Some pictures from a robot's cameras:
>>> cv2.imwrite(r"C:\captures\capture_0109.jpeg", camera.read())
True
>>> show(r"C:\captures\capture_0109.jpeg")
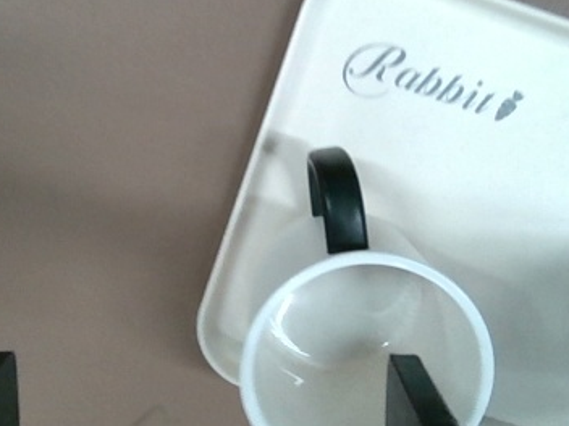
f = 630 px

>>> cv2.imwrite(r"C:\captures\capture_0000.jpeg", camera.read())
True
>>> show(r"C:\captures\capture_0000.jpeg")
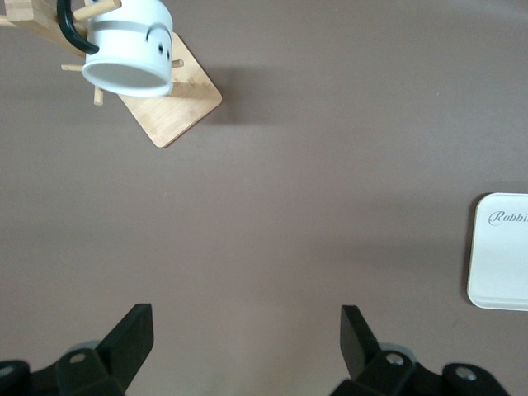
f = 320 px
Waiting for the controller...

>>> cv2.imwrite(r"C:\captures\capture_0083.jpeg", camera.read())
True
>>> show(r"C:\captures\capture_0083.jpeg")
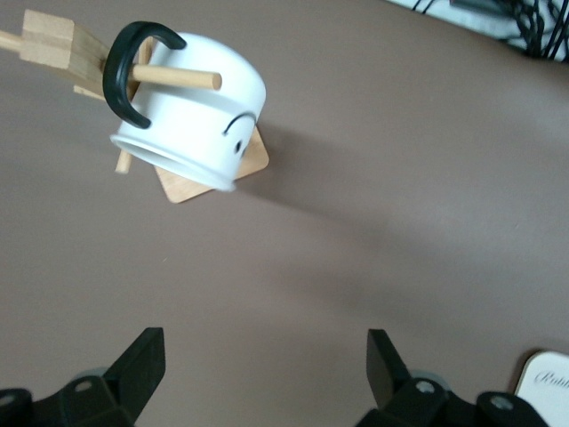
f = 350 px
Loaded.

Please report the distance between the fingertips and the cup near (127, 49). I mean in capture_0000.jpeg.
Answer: 0.29 metres
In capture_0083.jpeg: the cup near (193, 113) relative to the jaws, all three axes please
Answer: left 0.05 metres / up 0.12 metres / forward 0.06 metres
